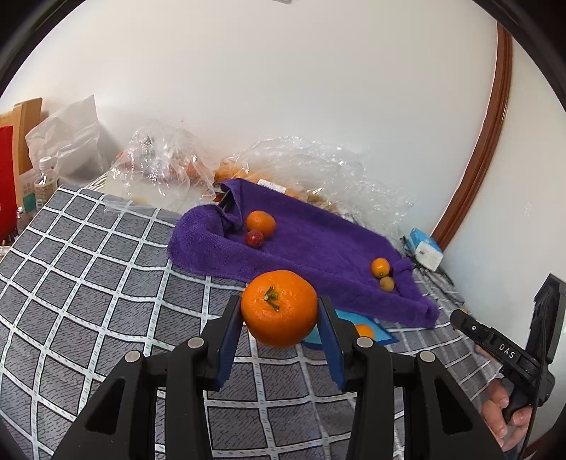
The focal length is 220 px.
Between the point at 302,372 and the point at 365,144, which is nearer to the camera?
the point at 302,372

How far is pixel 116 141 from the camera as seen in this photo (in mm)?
394

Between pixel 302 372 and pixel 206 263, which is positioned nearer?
pixel 302 372

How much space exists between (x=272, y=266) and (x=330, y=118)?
16.35 inches

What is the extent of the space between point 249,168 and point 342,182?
0.713 ft

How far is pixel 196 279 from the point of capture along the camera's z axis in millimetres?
201

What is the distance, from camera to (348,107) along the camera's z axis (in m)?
0.431

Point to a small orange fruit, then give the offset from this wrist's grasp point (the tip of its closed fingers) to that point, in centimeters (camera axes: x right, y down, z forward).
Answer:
(380,267), offset (16.4, 0.0, 19.5)

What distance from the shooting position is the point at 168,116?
39.5cm

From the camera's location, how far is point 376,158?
506 millimetres

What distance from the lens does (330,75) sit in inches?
15.17

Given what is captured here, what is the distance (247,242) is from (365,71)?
507mm

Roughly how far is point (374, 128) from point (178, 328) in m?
0.577

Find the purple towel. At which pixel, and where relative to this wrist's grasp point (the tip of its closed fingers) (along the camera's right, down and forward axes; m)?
(318,244), offset (0.063, -0.037, 0.219)

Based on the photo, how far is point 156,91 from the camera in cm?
35.4

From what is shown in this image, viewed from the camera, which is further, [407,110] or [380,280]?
[407,110]

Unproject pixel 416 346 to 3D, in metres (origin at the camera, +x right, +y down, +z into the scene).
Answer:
(0.187, 0.138, 0.233)

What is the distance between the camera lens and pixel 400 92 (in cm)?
40.5

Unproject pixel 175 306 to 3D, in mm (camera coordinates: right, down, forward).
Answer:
(-89, 52, 166)

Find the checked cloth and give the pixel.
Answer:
[88,276]

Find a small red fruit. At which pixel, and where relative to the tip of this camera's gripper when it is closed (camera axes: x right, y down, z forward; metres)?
(254, 238), offset (-0.031, -0.044, 0.134)
